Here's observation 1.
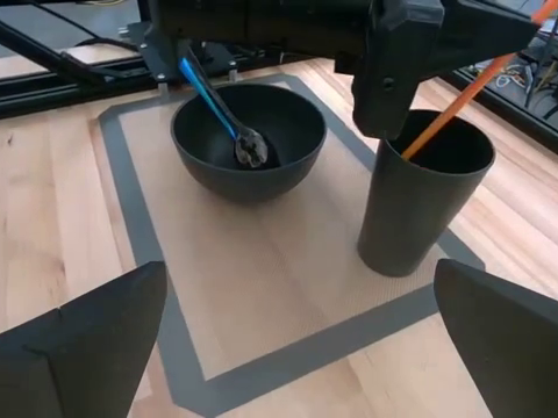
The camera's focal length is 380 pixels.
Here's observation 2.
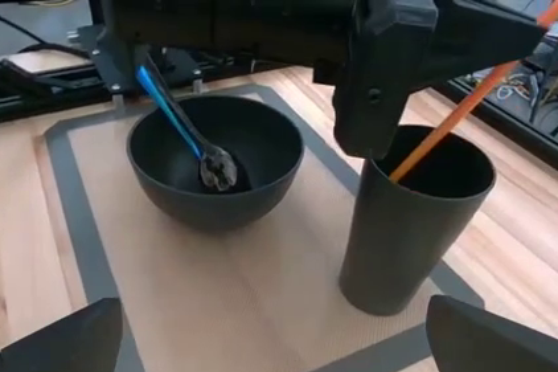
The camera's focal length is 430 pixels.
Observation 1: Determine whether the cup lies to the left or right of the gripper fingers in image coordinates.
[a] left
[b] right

b

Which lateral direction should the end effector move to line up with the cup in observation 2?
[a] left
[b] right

b

